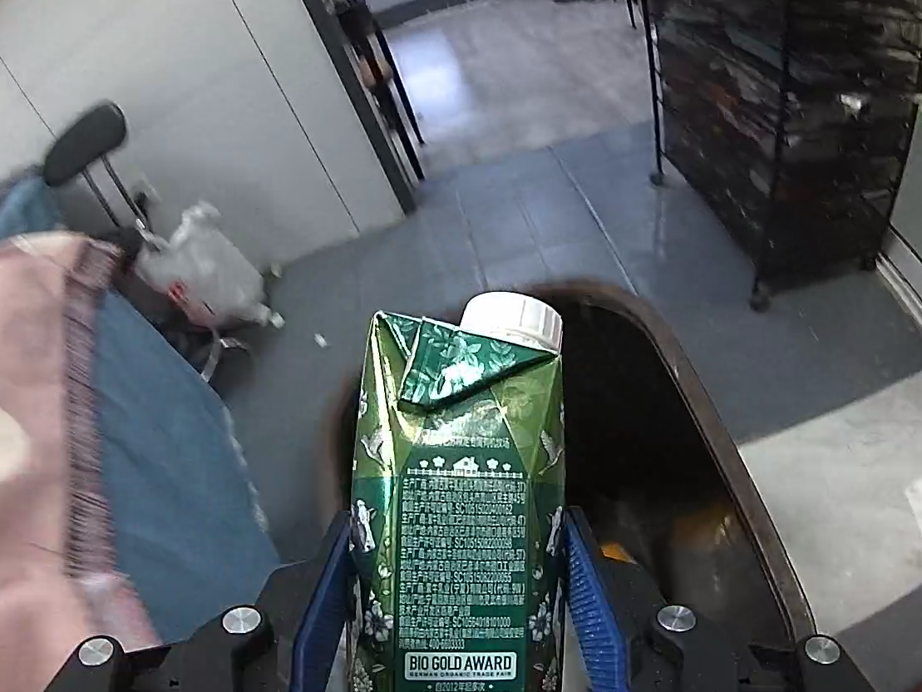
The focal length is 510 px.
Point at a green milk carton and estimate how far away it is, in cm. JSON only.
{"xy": [460, 566], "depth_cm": 9.8}
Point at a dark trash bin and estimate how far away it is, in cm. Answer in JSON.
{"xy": [692, 442], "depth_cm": 24.5}
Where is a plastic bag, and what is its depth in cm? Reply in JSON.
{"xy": [202, 267], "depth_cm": 110.4}
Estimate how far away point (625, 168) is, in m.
1.188
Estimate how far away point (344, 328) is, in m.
1.141
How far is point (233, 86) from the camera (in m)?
0.933
